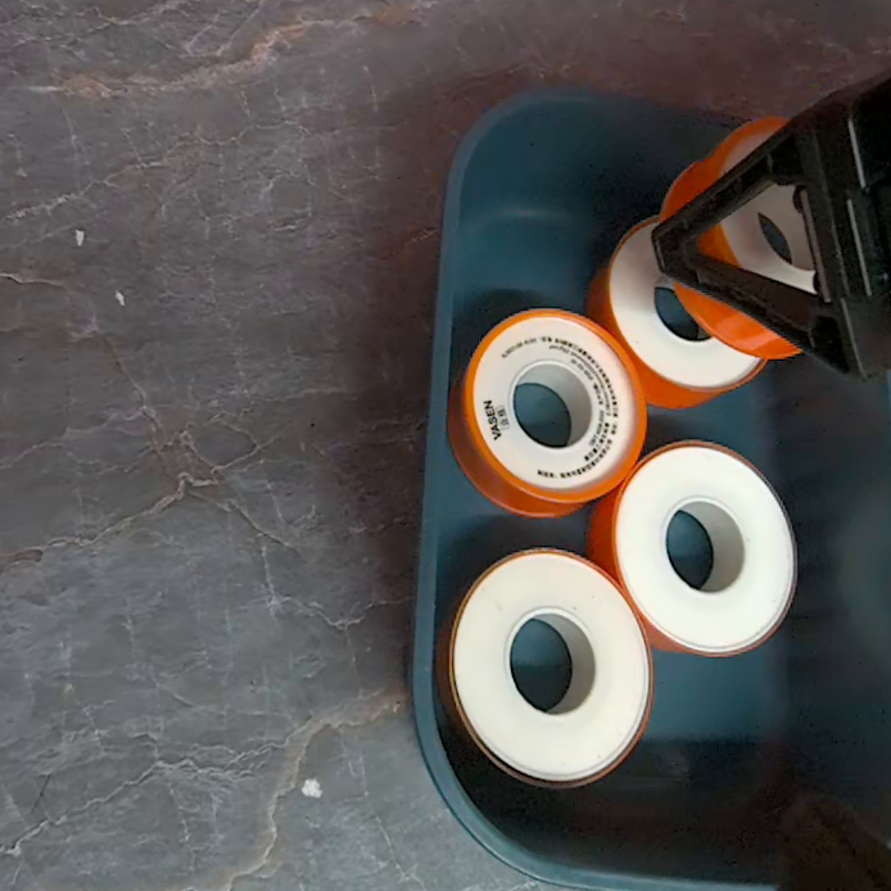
Input: Cropping slivers off the image's lower edge, which object is lost sooner, the labelled roll at [566, 741] or the orange-sided sealing tape roll at [550, 351]?
A) the labelled roll B) the orange-sided sealing tape roll
Output: A
Input: If you rotated this photo by 180 degrees, would the labelled roll at [566, 741] be the lower of the two, compared with the orange-sided sealing tape roll at [550, 351]?
A) yes B) no
Output: B
